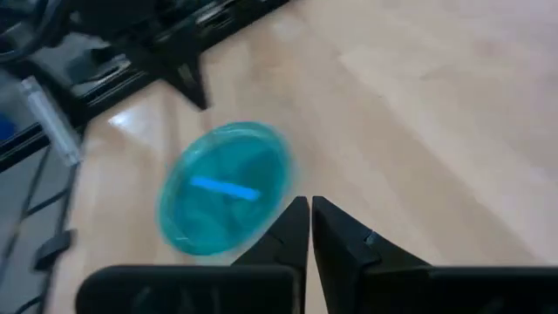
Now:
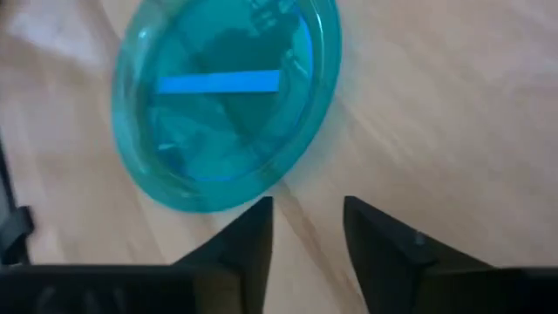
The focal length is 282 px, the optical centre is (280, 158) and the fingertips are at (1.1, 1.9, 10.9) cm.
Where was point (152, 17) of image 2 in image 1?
[204, 144]
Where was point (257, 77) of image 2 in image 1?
[248, 188]
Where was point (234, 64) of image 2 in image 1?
[239, 179]
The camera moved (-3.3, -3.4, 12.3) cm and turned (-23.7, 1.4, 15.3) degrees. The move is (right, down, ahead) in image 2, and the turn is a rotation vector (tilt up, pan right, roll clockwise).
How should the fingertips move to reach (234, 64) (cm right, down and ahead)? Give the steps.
Same point in image 1: (239, 179)
Lens distortion: small, but the shift is too small to rely on once the turn is undone
Estimated depth ≈ 16.6 cm
Right of the camera = (x - centre x) * depth / focal length = (234 - 280) * 16.6 / 282 = -2.7 cm
Down from the camera = (y - centre y) * depth / focal length = (64 - 158) * 16.6 / 282 = -5.5 cm
Offset = (right, down, depth) - fingertips = (-2.7, -5.5, 16.6) - (1.1, 1.9, 10.9) = (-3.8, -7.4, 5.7) cm
If I closed now, would that point be between the fingertips? no
